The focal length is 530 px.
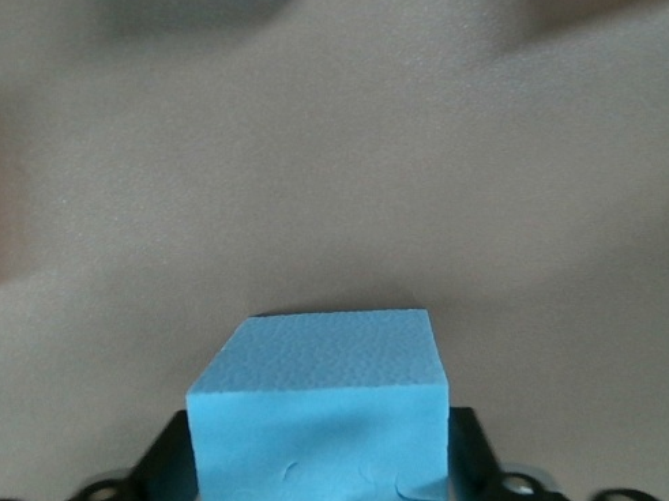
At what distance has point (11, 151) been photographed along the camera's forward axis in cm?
17.6

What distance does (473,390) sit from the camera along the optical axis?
6.97 inches

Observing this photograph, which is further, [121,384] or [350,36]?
[121,384]

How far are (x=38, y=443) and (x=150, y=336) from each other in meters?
0.06

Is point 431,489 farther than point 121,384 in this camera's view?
No

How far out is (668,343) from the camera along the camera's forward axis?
168mm

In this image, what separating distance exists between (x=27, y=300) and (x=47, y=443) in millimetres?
52

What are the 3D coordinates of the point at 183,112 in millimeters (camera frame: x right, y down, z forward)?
(-48, -44, 169)

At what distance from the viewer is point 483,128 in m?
0.16

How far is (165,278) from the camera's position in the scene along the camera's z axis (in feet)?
0.59

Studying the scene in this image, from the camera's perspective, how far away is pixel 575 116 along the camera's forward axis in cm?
15.9

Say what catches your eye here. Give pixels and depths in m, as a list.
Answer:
- light blue block (319, 430): 0.115 m

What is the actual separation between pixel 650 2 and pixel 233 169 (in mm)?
138

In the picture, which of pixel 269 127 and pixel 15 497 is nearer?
pixel 269 127

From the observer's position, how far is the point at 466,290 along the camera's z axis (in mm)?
171

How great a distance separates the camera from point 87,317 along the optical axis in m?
0.18

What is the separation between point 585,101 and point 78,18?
0.528 feet

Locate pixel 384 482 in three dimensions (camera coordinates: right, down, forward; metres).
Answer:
(0.011, 0.050, 0.114)
